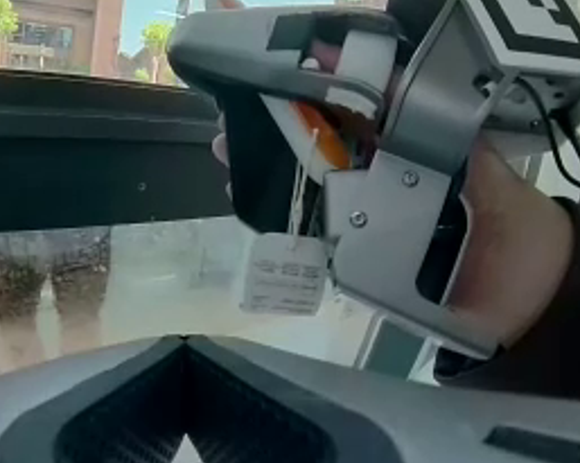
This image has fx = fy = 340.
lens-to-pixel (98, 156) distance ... 20 centimeters
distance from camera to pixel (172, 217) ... 26 centimeters
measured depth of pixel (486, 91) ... 11 centimeters
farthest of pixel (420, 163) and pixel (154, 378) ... Pixel (420, 163)
